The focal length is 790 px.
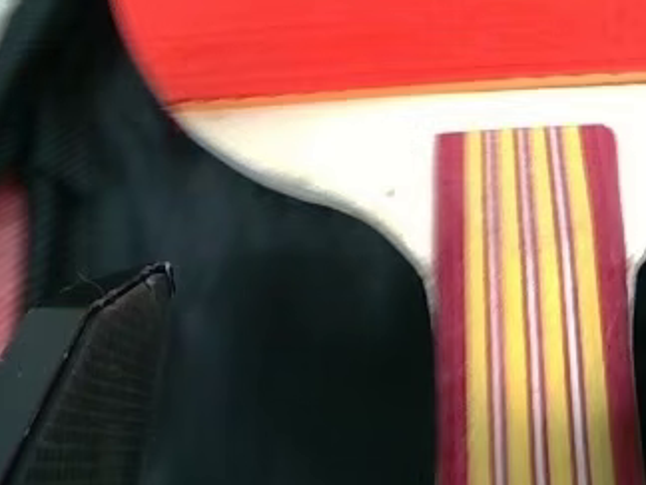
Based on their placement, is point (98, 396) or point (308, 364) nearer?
point (98, 396)

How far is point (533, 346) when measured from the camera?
10.4 cm

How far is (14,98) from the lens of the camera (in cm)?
14.1

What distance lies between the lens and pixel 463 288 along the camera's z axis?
111mm

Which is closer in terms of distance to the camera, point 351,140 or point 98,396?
point 98,396

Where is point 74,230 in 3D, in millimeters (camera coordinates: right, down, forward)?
(-43, -2, 138)

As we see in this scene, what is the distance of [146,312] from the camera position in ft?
0.311

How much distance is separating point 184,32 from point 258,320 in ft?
0.171

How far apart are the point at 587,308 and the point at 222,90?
6.8cm

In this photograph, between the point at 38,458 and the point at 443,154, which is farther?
the point at 443,154

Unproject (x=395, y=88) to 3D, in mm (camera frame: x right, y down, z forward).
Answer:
(12, -25, 126)

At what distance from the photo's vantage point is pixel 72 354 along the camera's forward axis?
7.4 cm

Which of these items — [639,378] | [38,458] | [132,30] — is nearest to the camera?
[38,458]

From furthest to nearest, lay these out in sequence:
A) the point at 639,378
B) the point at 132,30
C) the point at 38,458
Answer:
the point at 132,30, the point at 639,378, the point at 38,458

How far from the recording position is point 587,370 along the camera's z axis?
0.102 meters

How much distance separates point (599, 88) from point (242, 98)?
5.8 cm

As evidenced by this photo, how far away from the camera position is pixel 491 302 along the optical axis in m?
0.109

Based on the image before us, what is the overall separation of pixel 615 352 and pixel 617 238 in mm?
17

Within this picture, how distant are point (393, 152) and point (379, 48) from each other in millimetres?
19

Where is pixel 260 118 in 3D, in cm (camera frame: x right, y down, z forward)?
(-1.0, -2.1, 13.1)

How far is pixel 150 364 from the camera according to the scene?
9.6 cm

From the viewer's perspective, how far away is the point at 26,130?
0.141 meters
